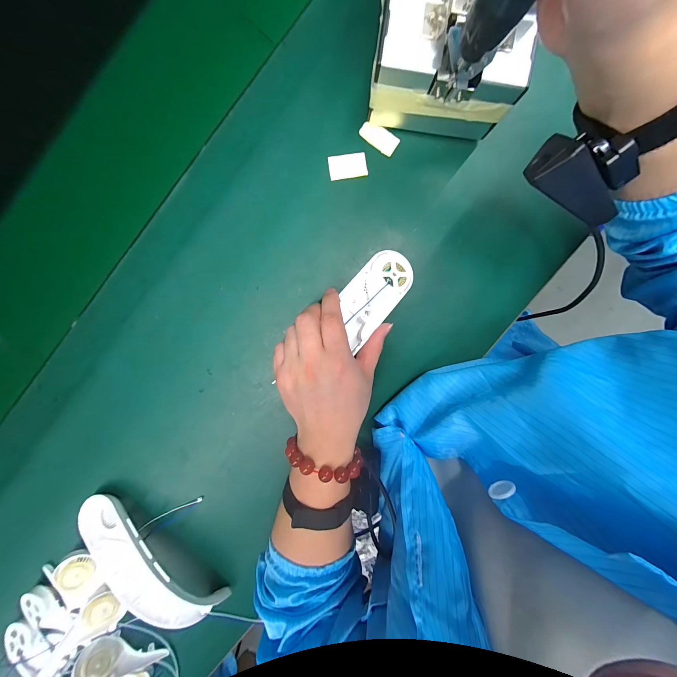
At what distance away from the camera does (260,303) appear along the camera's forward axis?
330 millimetres

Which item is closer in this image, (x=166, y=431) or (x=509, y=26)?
(x=509, y=26)

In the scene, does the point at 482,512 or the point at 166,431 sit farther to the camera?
the point at 166,431

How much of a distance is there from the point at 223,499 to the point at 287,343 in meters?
0.230

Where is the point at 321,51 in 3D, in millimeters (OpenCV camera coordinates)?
(-18, -295, 295)

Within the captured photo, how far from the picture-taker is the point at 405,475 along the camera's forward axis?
0.254 meters

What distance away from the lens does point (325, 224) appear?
31.5 centimetres

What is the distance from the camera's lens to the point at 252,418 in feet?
1.130

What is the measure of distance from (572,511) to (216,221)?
0.389m

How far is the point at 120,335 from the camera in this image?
1.061 feet

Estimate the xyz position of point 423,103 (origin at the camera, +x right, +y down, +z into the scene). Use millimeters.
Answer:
(77, -214, 261)

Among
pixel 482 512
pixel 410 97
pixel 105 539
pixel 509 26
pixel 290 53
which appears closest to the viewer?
pixel 509 26

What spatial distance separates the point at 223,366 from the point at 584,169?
1.193ft

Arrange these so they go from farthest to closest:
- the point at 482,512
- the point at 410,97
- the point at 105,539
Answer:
the point at 105,539 → the point at 410,97 → the point at 482,512

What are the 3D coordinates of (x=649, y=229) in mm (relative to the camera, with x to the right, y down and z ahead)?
(244, -85, 225)

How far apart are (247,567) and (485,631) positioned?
308 mm

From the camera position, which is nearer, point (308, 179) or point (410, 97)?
point (410, 97)

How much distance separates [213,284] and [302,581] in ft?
1.041

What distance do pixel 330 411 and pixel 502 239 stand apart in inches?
10.77

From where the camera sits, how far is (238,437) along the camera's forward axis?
345 millimetres

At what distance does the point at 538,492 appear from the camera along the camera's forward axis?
20.4 cm

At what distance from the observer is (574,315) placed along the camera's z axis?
109.4 cm

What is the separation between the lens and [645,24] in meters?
0.133
